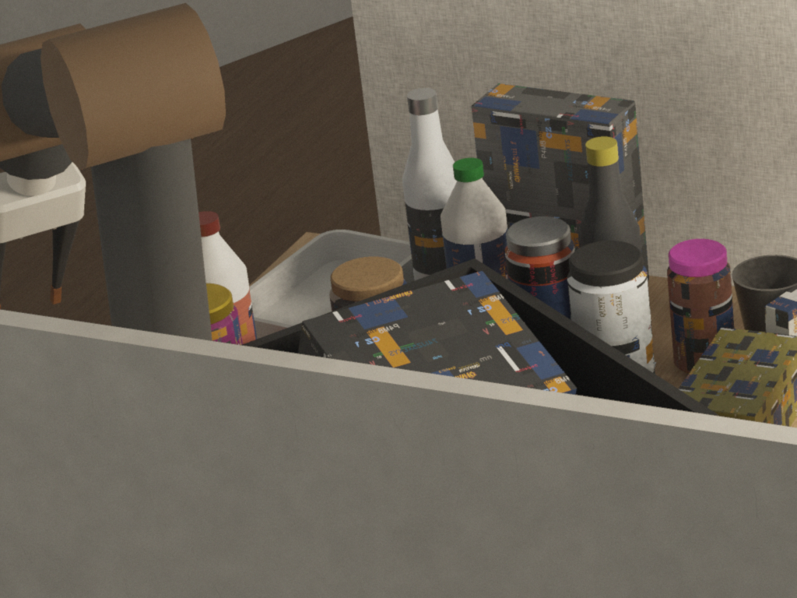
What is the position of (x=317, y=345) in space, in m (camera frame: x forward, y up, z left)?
(2.558, -0.042, 0.072)

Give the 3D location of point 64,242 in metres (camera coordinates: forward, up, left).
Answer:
(2.683, 0.053, 0.315)

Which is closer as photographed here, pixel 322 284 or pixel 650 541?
pixel 650 541

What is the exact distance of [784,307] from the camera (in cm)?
268.7

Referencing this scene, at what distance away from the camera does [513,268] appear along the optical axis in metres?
2.783

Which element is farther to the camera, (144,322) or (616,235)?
(616,235)

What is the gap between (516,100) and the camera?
2.896 metres

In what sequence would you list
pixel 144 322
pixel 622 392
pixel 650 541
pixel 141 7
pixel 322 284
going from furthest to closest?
pixel 141 7 > pixel 322 284 > pixel 622 392 > pixel 144 322 > pixel 650 541

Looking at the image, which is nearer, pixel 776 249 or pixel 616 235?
pixel 616 235

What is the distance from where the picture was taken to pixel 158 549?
215.3 centimetres

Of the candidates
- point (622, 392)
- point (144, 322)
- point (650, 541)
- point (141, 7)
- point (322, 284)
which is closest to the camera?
point (650, 541)

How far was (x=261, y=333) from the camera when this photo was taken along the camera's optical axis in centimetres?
289.5

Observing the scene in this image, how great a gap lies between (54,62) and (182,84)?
0.323 feet

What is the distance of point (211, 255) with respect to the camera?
2.740 metres

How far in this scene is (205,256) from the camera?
2740mm

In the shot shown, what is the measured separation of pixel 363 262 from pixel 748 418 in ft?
1.525

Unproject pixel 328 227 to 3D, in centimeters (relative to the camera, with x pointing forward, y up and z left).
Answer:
(506.5, 12.7, 12.6)

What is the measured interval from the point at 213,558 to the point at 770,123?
43.77 inches

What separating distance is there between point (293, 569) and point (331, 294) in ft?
2.449

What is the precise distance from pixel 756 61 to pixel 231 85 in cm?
279.0

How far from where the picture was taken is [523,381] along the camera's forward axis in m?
2.551

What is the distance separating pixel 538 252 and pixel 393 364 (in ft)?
0.908

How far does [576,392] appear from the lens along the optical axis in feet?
8.693
